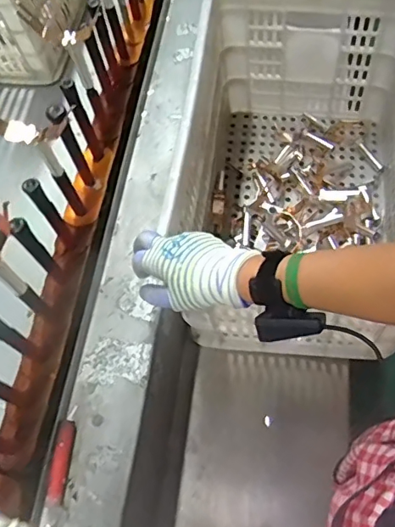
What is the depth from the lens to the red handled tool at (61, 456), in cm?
56.1
